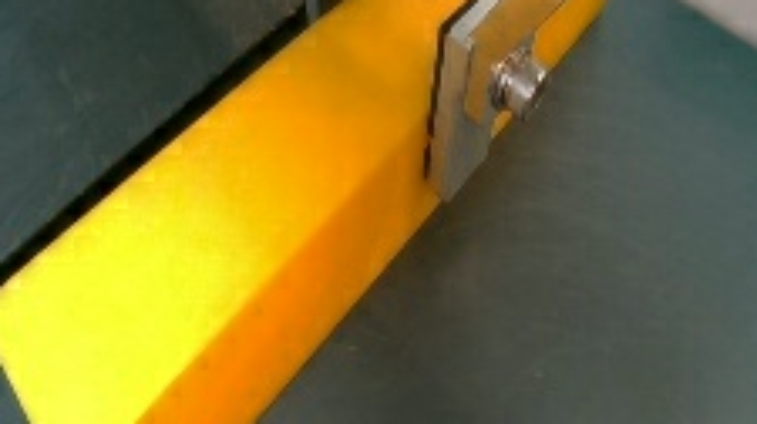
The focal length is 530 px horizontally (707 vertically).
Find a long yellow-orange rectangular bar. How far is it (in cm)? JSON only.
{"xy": [146, 338], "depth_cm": 9.4}
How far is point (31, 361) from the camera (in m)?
0.092
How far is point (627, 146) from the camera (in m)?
0.164
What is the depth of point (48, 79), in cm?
14.9
